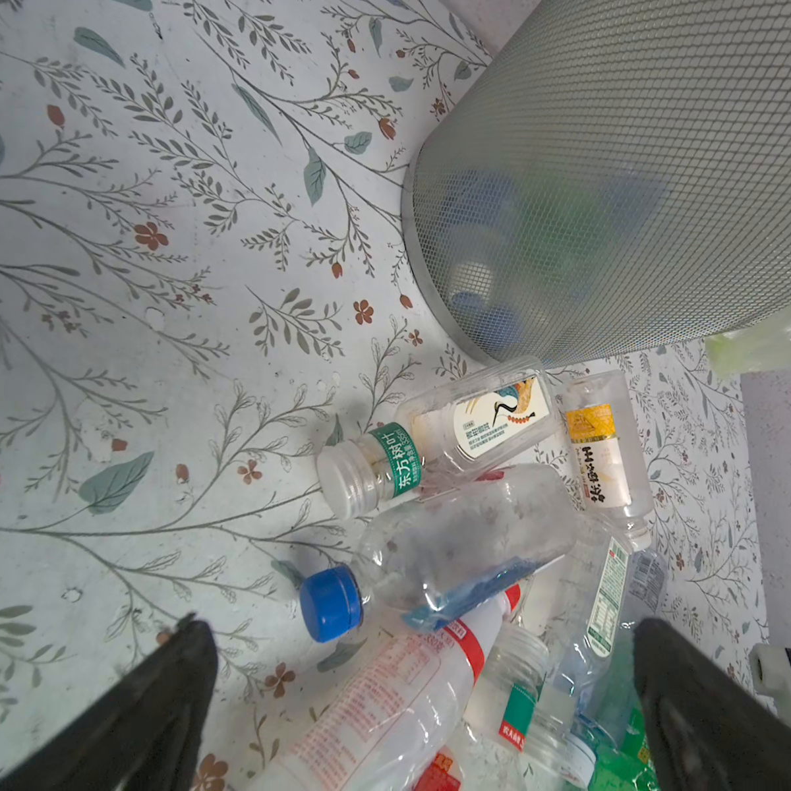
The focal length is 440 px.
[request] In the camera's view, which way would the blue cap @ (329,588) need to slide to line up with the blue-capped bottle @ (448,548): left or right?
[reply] Right.
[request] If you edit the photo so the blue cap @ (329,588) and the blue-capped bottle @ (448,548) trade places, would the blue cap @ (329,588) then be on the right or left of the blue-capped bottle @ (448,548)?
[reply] Right.
